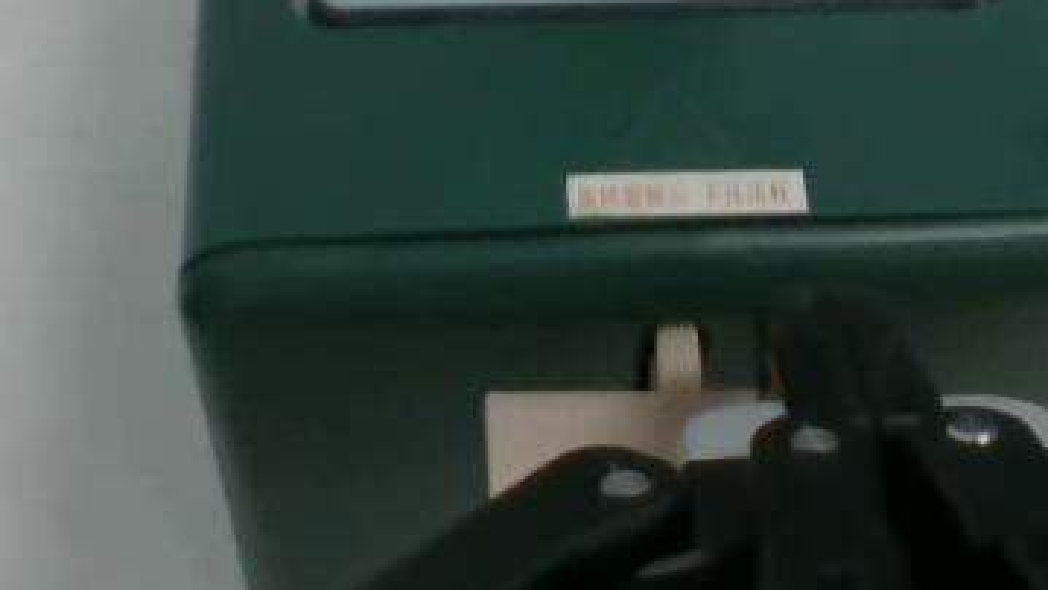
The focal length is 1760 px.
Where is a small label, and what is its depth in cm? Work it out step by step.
Pixel: (707, 191)
Endpoints: (570, 198), (803, 192)
Span in pixels = √((803 − 570)² + (198 − 192)²) = 233 px
True span ≈ 3.0 cm
Distance from the camera = focal length × true span ÷ span in pixels = 1760 × 3.0 ÷ 233 = 22.7 cm
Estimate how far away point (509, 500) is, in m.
0.144
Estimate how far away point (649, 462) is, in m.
0.150
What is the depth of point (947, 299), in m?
0.232
